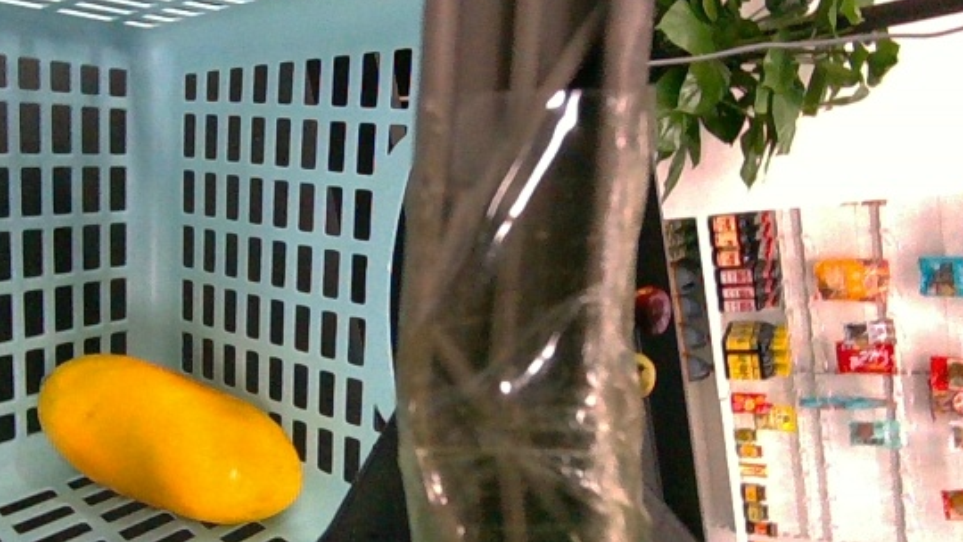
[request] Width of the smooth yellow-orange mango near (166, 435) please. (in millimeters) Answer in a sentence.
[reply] The smooth yellow-orange mango near (166, 435) has a width of 55mm.
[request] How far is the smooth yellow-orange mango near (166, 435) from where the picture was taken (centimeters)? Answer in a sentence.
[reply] The range from the camera to the smooth yellow-orange mango near (166, 435) is 30.0cm.
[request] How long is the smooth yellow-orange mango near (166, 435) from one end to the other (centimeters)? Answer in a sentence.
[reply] A ruler laid along the smooth yellow-orange mango near (166, 435) would read about 12.4cm.
